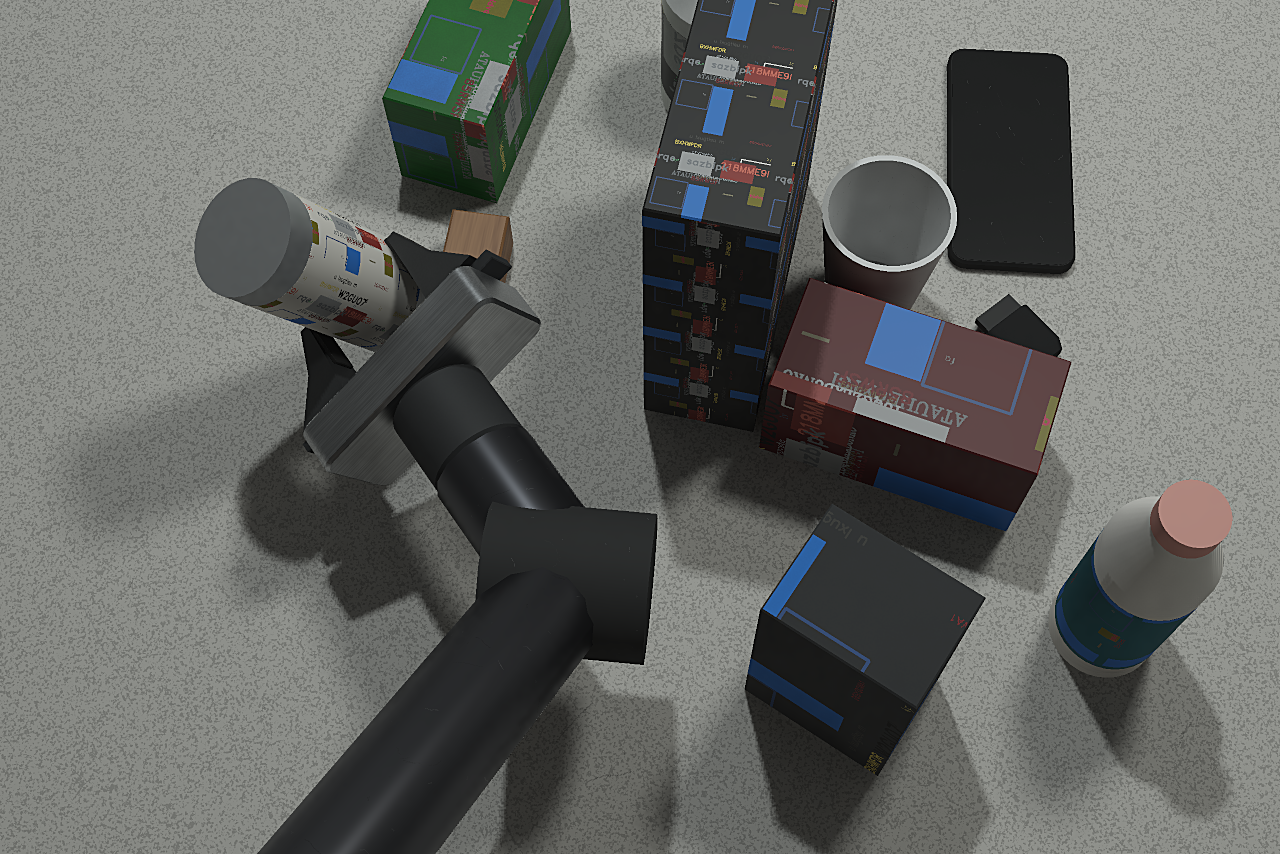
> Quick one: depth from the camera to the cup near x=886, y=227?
That's 88.3 cm.
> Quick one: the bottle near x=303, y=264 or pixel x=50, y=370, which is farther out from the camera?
Pixel x=50, y=370 is farther.
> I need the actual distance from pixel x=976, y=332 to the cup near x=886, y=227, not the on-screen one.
About 10.0 cm, straight-line.
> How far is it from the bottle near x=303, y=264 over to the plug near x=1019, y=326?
Around 37.8 cm, point to point.
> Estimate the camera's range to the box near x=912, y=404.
Its depth is about 79.5 cm.
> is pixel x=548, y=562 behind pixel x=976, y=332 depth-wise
No
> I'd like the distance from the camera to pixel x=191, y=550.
I'd estimate 84.8 cm.
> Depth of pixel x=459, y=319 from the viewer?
Pixel x=459, y=319 sits about 74.1 cm away.
